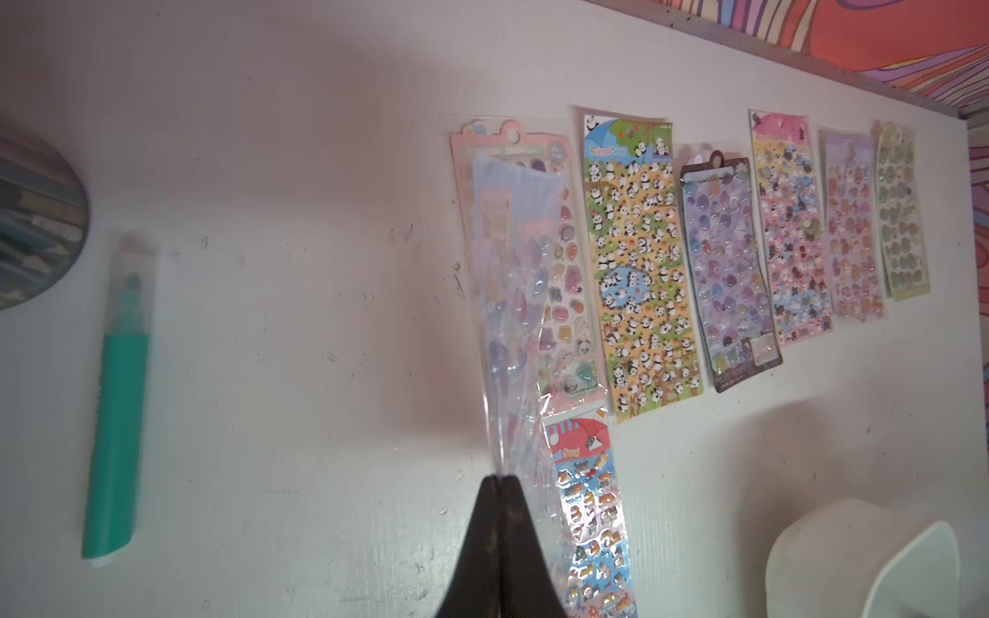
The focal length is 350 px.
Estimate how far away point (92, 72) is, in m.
0.166
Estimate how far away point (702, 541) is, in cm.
30.2
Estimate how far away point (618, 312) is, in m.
0.275
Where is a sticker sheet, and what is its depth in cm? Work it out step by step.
Position in the image: (791, 213)
Endpoints: (779, 114), (806, 338)
Size in the image = √((806 - 779)² + (338 - 114)²) = 226 px
Real size ≈ 21.8 cm
Depth = focal length · real size / size in the image = 350 · 21.8 / 226 = 33.8 cm
